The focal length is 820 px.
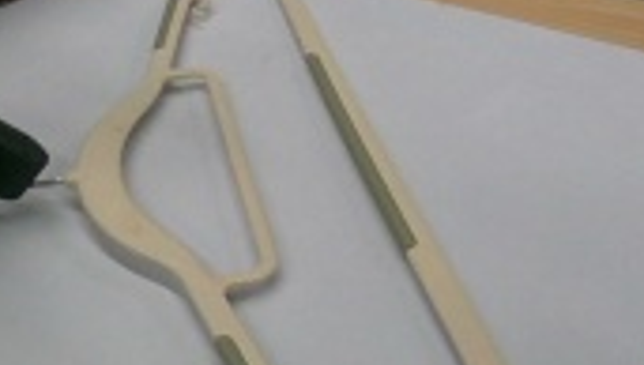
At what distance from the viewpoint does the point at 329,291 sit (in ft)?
0.945

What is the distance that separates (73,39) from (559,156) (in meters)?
0.267

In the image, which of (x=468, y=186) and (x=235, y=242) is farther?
(x=468, y=186)

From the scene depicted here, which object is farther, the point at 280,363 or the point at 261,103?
the point at 261,103

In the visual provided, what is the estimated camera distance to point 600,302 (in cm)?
28.0

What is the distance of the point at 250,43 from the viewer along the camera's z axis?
435 mm

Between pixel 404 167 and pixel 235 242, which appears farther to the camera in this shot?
pixel 404 167

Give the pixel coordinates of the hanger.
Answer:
(325, 310)

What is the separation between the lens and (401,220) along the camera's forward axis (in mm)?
311

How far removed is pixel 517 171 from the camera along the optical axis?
33.7 cm

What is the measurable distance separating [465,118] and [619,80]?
0.075m

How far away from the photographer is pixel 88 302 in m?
0.288

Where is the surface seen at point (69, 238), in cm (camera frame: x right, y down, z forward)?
(-10.1, 2.2, 31.7)

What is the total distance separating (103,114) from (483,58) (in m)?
0.186

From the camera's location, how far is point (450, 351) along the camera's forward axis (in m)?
0.265

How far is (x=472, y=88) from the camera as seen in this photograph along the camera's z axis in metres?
0.388

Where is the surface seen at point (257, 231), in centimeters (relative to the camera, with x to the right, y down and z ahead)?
(-2.5, 1.9, 31.2)

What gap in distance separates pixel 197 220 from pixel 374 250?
71 millimetres
